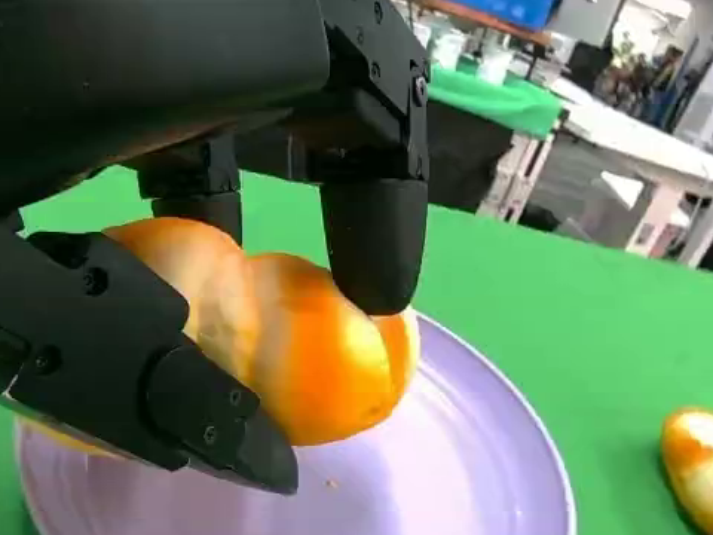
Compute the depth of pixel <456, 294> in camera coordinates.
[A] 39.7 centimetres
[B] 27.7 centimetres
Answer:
A
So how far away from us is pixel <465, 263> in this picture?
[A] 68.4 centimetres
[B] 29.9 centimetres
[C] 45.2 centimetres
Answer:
C
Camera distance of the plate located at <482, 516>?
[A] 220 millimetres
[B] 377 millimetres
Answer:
A
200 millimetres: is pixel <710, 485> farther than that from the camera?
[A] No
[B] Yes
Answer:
B
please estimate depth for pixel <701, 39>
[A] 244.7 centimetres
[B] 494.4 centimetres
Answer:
B
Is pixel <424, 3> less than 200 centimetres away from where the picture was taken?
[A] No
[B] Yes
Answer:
B
